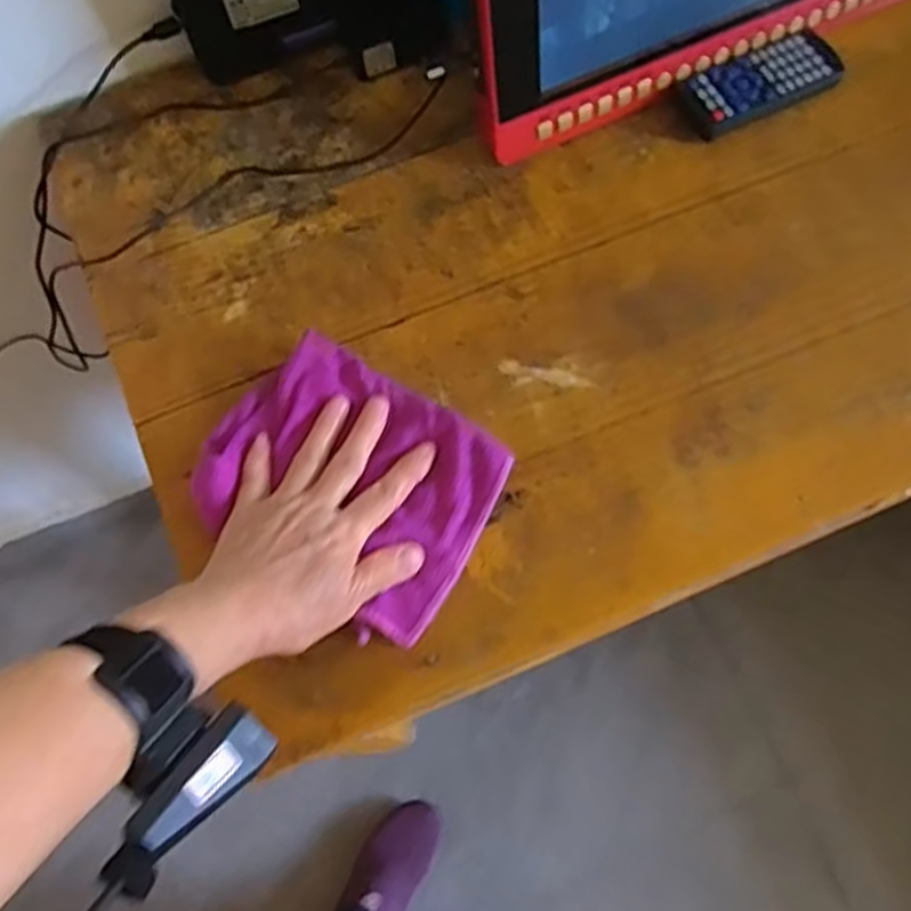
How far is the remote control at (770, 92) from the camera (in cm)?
56.9
